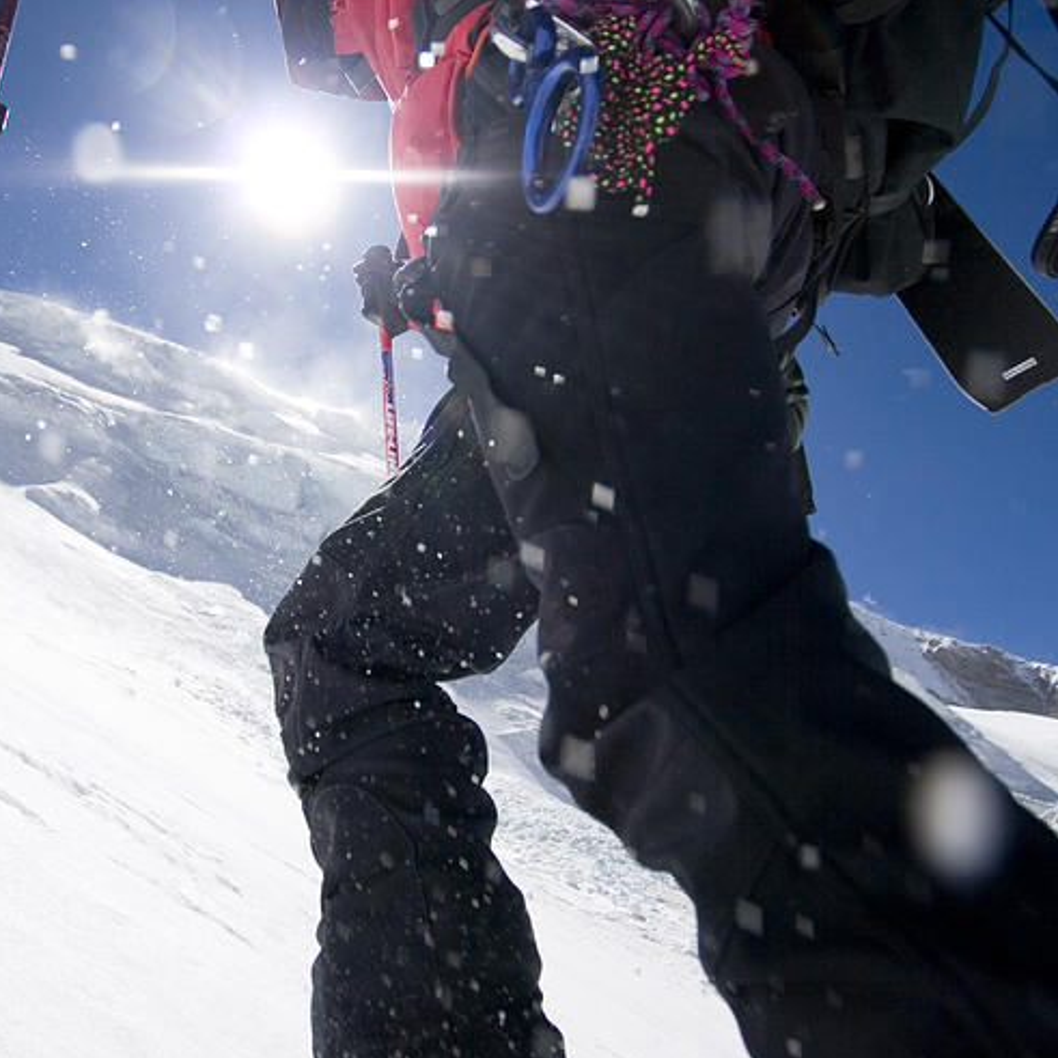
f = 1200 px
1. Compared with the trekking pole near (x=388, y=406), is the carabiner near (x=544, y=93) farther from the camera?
No.
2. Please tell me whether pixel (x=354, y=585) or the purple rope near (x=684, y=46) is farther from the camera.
Pixel (x=354, y=585).
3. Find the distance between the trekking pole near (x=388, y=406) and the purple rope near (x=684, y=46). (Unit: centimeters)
About 58.7 cm.
